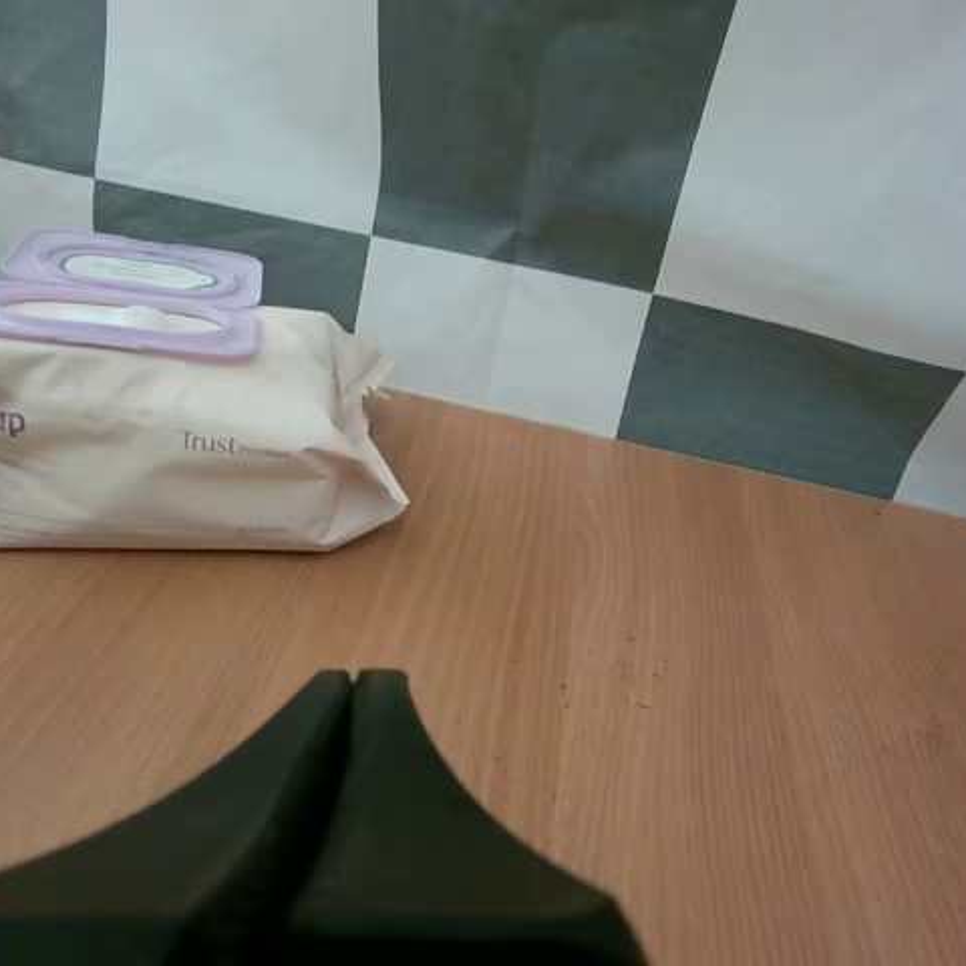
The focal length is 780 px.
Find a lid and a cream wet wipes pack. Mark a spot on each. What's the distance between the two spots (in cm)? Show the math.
Lid: pixel (61, 256), depth ≈ 35.6 cm
Cream wet wipes pack: pixel (55, 413), depth ≈ 27.5 cm
Offset in the image plane ≈ 8.9 cm
Depth offset = 35.6 - 27.5 = 8.1 cm
Straight-line distance = √(offset in the image plane² + depth offset²) = √(8.9² + 8.1²) = 12.0 cm
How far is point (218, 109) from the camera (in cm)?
40.9
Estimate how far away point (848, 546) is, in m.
0.39
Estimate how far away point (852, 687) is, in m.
0.31
